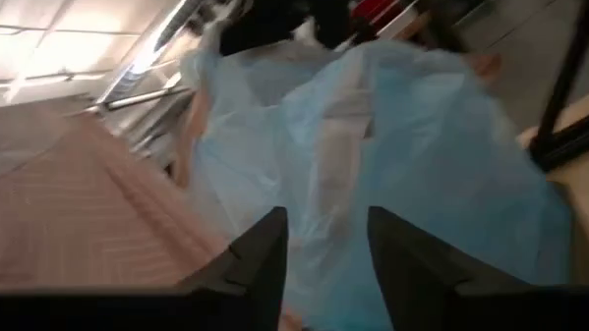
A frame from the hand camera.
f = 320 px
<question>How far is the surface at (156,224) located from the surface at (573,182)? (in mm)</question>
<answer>Approx. 1278mm.</answer>
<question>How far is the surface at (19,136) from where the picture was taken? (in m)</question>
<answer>Approx. 1.106m.</answer>
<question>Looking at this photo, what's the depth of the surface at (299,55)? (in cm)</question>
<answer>Approx. 25.4cm.</answer>
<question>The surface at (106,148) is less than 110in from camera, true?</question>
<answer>Yes.</answer>
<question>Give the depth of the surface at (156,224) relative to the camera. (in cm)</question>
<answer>Approx. 126.9cm.</answer>
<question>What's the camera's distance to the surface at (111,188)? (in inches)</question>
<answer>Approx. 48.3in.</answer>
